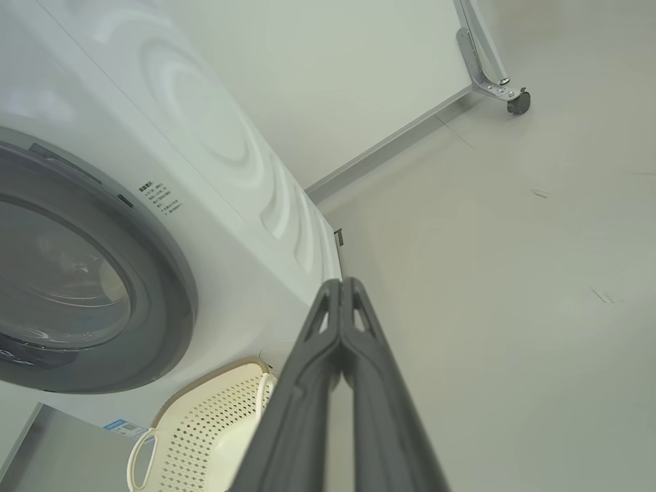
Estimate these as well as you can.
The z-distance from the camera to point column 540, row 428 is 399 millimeters.
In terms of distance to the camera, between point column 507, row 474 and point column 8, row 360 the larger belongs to point column 8, row 360.
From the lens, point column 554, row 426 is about 394 millimeters away.
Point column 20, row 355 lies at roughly 502 millimeters from the camera.
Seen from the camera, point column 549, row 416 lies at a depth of 401 millimeters.
